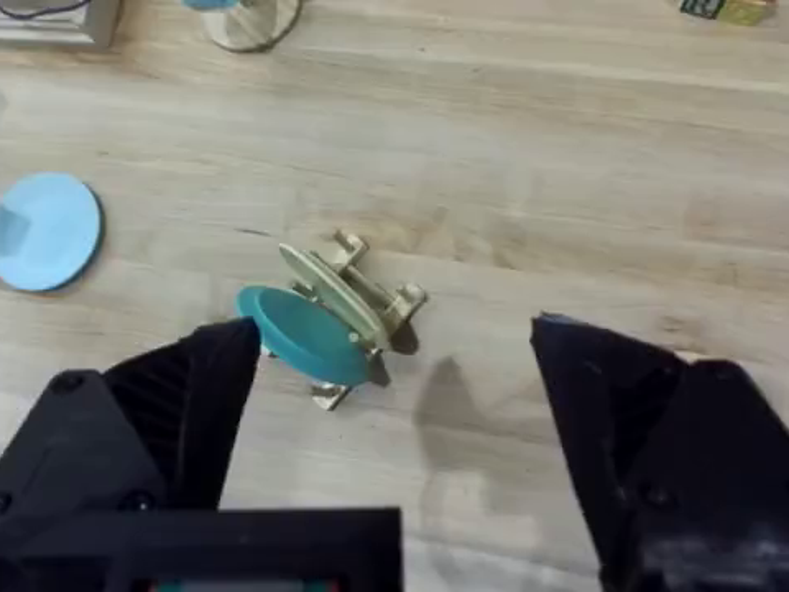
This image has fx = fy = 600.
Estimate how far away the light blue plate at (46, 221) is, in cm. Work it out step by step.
Actual size ≈ 11.6 cm
Edges: (44, 173), (44, 290)
Size in pixels = 290 − 173 = 117 px
Distance = focal length × actual size ÷ size in pixels = 600 × 11.6 ÷ 117 = 59.5 cm
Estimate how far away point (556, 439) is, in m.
0.472
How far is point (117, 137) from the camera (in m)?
0.581
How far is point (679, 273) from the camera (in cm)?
48.3
